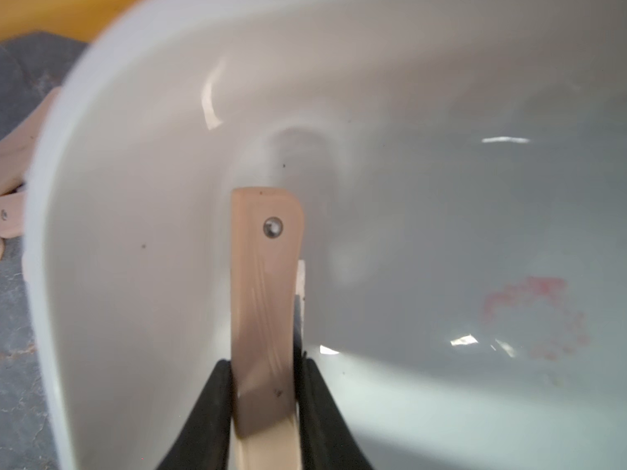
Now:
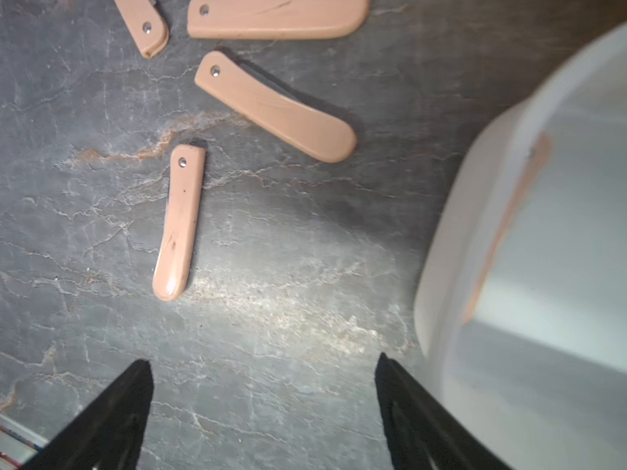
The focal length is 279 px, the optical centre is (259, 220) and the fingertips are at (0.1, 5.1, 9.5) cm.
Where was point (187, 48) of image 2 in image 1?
[19, 244]
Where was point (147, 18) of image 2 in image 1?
out of view
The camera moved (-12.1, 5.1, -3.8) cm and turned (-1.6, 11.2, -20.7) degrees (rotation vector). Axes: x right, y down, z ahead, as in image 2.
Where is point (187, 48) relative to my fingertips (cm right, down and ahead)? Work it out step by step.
Match in image 1: (19, 244)
Lens distortion: small
Corrected for the turn = (19, 244) rotated by (1.6, -11.2, 20.7) degrees = (-86, 123)
Disparity in x = -86 - 187 = -273 px
Pixels from centre = -86 - 259 = -345 px
Depth = (focal length × move right - pixels from centre × move ahead) / disparity = (279 × (-12.1) - (-345) × (-3.8)) / (-273) = (-3375.9 - 1311) / (-273) = -4686.9 / (-273) = 17.2 cm
Right of the camera ≈ -4.4 cm
Down from the camera ≈ -9.9 cm
Offset = (right, down, depth) - fingertips = (-4.4, -9.9, 17.2) - (0.1, 5.1, 9.5) = (-4.5, -15.0, 7.7) cm
Would the fingertips close on that exact spot? no
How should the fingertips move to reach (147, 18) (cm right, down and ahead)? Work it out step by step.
Match in image 1: out of view, so can't triangulate
Estimated depth ≈ 16.6 cm
Right of the camera ≈ -6.7 cm
Down from the camera ≈ -11.2 cm
Offset = (right, down, depth) - fingertips = (-6.7, -11.2, 16.6) - (0.1, 5.1, 9.5) = (-6.8, -16.3, 7.1) cm
Would the fingertips close on that exact spot? no
